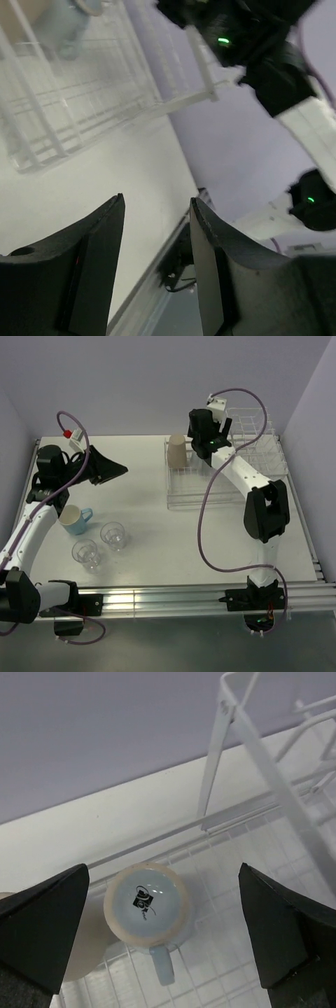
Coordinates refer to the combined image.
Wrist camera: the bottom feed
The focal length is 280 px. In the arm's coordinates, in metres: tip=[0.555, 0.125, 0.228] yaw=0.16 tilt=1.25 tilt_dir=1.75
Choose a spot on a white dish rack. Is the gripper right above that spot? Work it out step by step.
White dish rack: at (278, 787)
Going straight down, the gripper lands at: (170, 896)
Offset right in the image ≈ 0.059 m
Offset up in the image ≈ 0.035 m
Image right, in the arm's axes = (cos(yaw), sin(yaw)) = (cos(0.16), sin(0.16)) = (0.987, 0.159)
Image up, in the arm's axes = (-sin(yaw), cos(yaw)) = (-0.159, 0.987)
Move = offset right * image right + offset up * image up = 0.059 * (0.987, 0.159) + 0.035 * (-0.159, 0.987) = (0.053, 0.044) m
Target = tip + move = (0.555, 0.125) + (0.053, 0.044) = (0.608, 0.169) m
Distance to move = sqrt(0.053^2 + 0.044^2) = 0.069 m
Lined up (within 0.02 m)? 0.069 >= 0.02, so no
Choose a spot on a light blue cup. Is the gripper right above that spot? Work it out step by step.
Light blue cup: at (147, 907)
Going straight down, the gripper lands at: (170, 896)
Offset right in the image ≈ -0.019 m
Offset up in the image ≈ -0.008 m
Image right, in the arm's axes = (cos(yaw), sin(yaw)) = (cos(0.16), sin(0.16)) = (0.987, 0.159)
Image up, in the arm's axes = (-sin(yaw), cos(yaw)) = (-0.159, 0.987)
Move = offset right * image right + offset up * image up = -0.019 * (0.987, 0.159) + (-0.008) * (-0.159, 0.987) = (-0.017, -0.011) m
Target = tip + move = (0.555, 0.125) + (-0.017, -0.011) = (0.538, 0.114) m
Distance to move = sqrt((-0.017)^2 + (-0.011)^2) = 0.02025 m
Lined up (within 0.02 m)? 0.02025 >= 0.02, so no
